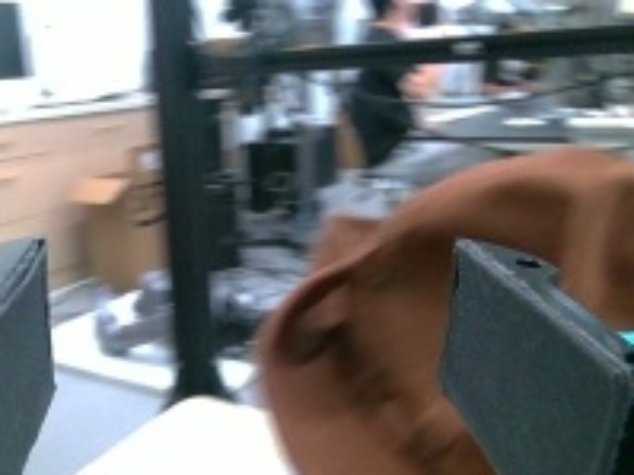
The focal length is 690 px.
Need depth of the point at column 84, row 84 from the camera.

3.64 m.

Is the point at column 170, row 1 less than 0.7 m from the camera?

Nope.

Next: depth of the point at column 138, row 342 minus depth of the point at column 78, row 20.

-1.15 m.

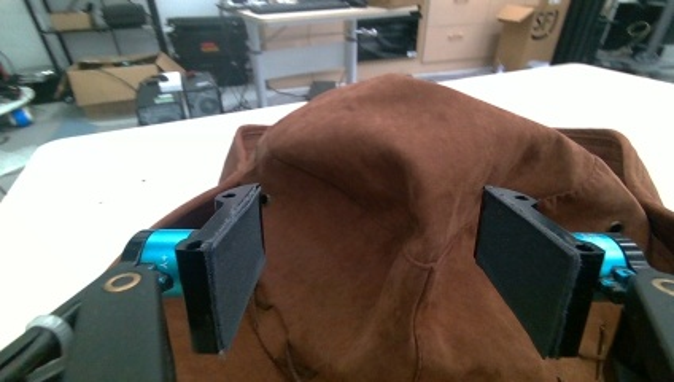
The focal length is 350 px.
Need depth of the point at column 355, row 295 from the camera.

0.15 m.

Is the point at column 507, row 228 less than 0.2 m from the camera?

Yep.

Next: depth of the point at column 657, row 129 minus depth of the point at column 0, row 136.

-1.51 m.

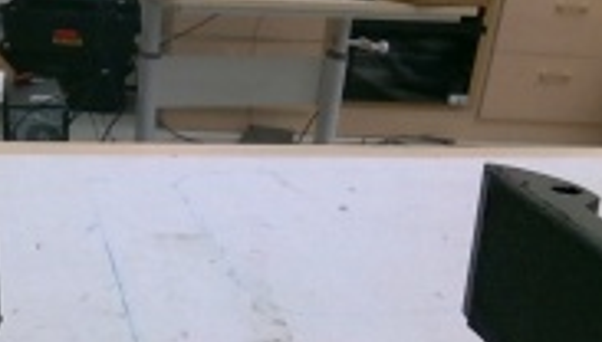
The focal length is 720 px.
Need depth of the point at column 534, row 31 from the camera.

3.14 m.

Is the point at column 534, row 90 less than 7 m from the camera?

Yep.

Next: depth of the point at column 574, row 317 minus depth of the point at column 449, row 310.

-0.25 m.

